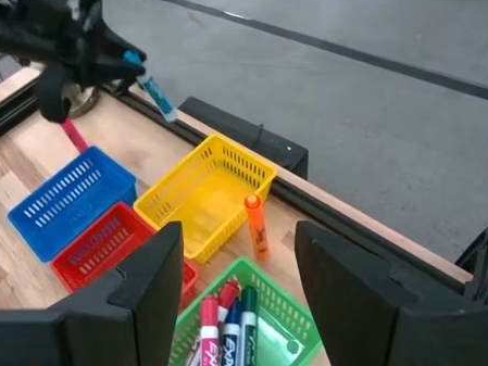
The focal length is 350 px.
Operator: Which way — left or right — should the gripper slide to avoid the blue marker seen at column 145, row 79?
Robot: Right
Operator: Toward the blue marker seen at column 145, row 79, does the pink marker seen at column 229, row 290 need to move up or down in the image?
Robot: Up
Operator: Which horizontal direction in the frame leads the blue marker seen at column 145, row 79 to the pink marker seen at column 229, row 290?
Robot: Right
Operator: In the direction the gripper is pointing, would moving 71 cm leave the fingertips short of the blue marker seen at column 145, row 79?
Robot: No
